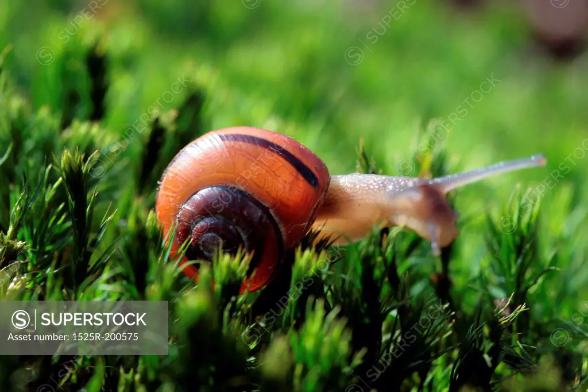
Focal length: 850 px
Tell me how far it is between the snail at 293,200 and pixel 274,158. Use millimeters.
6 millimeters
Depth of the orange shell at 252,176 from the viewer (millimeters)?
103 millimeters
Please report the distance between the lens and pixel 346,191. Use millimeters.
113 millimeters
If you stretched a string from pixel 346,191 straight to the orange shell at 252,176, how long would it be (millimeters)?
16 millimeters
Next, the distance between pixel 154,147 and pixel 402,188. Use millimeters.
34 millimeters
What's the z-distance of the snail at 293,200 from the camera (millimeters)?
104 millimeters
